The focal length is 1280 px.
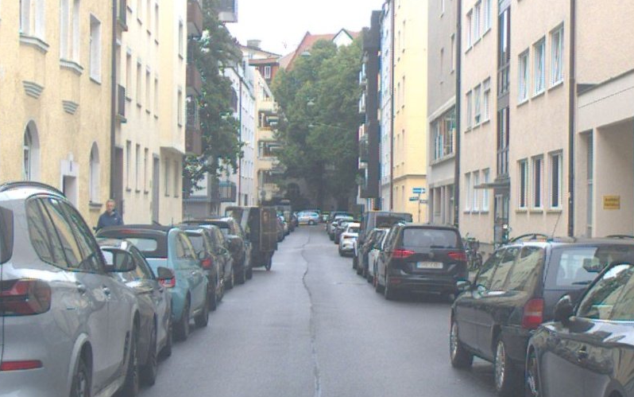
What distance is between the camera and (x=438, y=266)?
2733 cm

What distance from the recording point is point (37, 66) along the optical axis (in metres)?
26.6

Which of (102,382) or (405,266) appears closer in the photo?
(102,382)

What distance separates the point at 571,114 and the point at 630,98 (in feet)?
16.8

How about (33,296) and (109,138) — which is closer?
(33,296)

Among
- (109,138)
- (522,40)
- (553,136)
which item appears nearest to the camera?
(553,136)

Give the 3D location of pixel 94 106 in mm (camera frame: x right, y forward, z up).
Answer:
(-5989, 34494, 2360)

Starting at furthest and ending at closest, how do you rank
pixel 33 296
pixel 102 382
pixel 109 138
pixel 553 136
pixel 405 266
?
pixel 109 138, pixel 553 136, pixel 405 266, pixel 102 382, pixel 33 296

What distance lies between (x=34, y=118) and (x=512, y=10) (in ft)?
49.3

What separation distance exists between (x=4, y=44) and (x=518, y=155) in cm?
1593

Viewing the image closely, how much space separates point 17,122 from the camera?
2540 centimetres

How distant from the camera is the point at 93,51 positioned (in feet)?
118

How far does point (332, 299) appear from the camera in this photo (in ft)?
87.9

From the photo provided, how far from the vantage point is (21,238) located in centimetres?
716

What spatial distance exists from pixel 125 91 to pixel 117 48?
4.26ft

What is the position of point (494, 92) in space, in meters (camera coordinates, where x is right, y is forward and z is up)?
(5.54, 39.90, 3.13)

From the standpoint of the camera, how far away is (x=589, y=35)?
2743cm

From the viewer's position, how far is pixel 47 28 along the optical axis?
27.5m

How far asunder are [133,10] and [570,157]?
19.0 meters

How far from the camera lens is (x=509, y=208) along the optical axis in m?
36.3

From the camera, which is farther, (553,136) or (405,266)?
(553,136)

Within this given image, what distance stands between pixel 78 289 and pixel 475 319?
6554 millimetres

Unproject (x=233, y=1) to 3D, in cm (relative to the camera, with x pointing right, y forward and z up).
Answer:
(-512, 7840, 1143)
